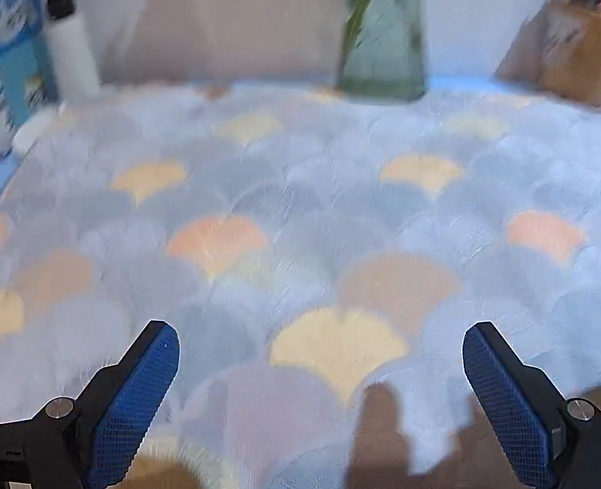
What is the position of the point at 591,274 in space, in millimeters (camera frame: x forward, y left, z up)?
(180, -162, -20)

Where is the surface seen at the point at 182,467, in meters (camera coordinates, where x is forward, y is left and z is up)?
(0.127, 0.044, -0.083)

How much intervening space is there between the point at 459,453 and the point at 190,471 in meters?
0.098

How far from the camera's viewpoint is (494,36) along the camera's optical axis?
1.235 feet

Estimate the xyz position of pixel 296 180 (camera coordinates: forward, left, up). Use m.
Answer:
(0.256, 0.002, 0.042)

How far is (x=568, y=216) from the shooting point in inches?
8.51

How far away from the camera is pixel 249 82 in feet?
1.325

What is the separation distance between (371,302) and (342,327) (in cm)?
2.0

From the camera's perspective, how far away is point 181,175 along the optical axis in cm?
26.5

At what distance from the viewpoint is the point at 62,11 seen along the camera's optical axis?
0.302 metres

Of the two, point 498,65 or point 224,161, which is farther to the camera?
point 498,65

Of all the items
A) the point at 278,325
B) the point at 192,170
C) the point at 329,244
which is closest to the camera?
the point at 278,325

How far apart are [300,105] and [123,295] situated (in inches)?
9.10

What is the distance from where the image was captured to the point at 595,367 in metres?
0.140

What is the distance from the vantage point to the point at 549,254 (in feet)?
0.638

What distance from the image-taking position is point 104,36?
1.253 ft

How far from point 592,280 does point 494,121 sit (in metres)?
0.183

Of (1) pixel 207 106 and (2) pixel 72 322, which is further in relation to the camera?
(1) pixel 207 106

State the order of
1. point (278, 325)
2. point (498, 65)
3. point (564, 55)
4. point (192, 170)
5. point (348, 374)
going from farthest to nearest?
point (498, 65), point (564, 55), point (192, 170), point (278, 325), point (348, 374)

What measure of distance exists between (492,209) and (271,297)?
14.3 centimetres

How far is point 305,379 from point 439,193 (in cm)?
14.8

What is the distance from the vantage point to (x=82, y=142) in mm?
295
